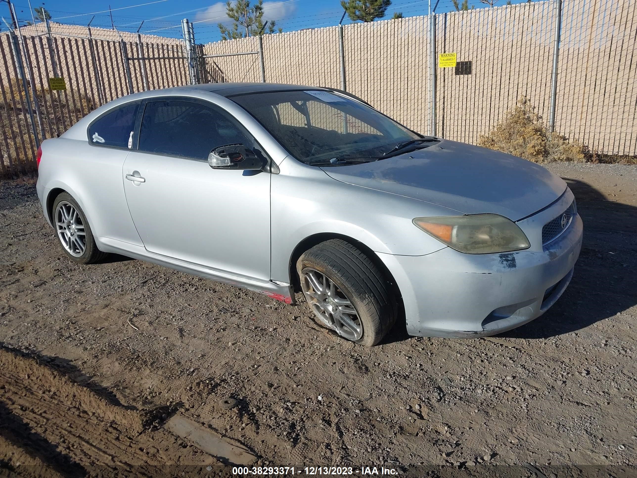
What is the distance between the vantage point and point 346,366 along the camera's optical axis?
3178 millimetres

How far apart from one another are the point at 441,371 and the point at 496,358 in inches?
15.2

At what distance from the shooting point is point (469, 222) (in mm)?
2908

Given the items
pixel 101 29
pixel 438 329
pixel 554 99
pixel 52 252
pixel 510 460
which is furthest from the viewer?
pixel 101 29

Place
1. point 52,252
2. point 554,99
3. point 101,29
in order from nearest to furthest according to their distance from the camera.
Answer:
1. point 52,252
2. point 554,99
3. point 101,29

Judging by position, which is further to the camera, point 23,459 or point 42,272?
point 42,272

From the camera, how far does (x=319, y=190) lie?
3.27 meters

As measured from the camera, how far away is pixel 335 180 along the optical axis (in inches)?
129

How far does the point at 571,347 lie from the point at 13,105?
10.0m

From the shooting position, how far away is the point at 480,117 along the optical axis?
11719 mm

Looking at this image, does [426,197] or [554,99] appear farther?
[554,99]

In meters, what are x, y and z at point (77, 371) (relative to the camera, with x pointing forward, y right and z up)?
(3.24, -1.54, -0.85)

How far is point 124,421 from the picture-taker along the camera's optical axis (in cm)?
273

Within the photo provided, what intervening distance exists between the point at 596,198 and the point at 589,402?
486 centimetres

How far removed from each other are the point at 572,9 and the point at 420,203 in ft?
30.9

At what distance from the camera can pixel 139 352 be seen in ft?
11.3

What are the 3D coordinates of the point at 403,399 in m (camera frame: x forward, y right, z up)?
(2.84, 0.48, -0.90)

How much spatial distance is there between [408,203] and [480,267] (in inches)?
21.7

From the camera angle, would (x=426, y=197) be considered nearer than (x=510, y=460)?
No

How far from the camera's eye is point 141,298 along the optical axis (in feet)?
14.1

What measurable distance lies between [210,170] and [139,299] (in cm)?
136

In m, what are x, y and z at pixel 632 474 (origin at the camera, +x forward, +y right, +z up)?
(2.24, 1.39, -1.04)

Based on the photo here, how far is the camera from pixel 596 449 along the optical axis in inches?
94.3
